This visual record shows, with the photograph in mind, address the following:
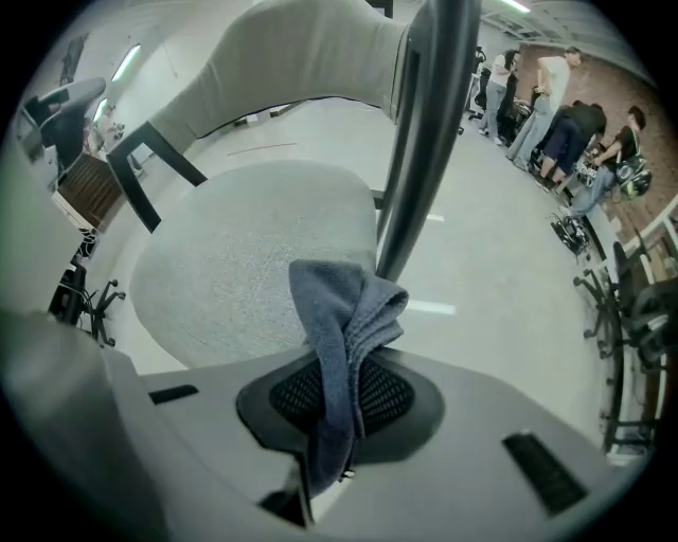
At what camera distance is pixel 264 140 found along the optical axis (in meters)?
1.44

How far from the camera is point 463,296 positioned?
0.68 m

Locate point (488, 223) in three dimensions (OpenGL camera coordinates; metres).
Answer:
(0.989, 0.289, -0.839)

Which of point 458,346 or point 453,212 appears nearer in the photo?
point 458,346

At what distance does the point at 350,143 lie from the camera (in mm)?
1201

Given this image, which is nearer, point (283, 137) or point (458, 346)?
point (458, 346)

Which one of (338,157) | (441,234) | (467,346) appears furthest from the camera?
(338,157)

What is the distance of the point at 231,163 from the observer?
125.9 centimetres

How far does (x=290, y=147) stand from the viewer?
125.9 cm

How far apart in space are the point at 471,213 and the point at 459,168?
1.814 ft

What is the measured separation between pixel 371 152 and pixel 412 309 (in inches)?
46.67

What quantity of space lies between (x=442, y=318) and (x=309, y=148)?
1.60m

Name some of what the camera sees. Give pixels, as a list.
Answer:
- seat (243,254)
- cloth (341,328)
- dark armrest post (424,127)

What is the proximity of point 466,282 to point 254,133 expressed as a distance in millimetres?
2795

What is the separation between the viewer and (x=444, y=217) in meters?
0.86

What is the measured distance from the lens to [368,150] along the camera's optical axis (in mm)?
1119

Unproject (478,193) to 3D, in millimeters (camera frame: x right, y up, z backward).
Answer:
(1053, 573, -956)

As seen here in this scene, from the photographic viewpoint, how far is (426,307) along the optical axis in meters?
0.67
